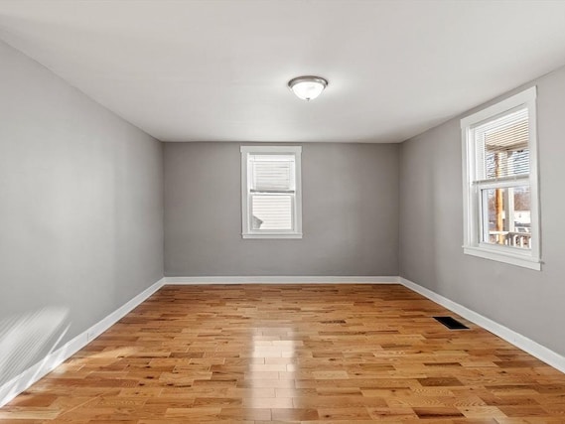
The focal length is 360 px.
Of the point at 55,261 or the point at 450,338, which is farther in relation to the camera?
the point at 450,338

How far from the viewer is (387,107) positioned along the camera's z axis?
3.97 meters

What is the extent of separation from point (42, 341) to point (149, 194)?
111 inches

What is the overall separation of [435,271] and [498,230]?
1295 millimetres

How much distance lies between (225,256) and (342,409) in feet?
12.9

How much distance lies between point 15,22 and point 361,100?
291cm

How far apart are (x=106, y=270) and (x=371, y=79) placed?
3.31 m

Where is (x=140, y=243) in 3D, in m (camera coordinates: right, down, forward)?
(-1.95, 0.44, 4.87)

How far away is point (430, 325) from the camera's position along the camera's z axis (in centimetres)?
391

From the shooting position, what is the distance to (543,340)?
9.87ft

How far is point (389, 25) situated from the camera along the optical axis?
7.22ft

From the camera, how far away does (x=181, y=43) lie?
7.86ft

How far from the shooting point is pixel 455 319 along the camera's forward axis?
13.4 feet

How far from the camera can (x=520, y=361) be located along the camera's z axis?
298cm

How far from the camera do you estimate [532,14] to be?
2.09 metres

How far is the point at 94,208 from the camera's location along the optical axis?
3.62 m

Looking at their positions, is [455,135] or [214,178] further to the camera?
[214,178]

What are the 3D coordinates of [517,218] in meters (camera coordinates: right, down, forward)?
(2.28, 0.07, 3.49)

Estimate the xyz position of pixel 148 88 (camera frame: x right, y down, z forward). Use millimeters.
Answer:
(-1237, -1135, 3272)

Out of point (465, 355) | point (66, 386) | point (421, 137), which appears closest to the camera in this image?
point (66, 386)

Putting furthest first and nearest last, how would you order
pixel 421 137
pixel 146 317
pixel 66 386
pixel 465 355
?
pixel 421 137, pixel 146 317, pixel 465 355, pixel 66 386

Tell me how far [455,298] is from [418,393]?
7.36ft

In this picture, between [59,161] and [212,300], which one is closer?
[59,161]
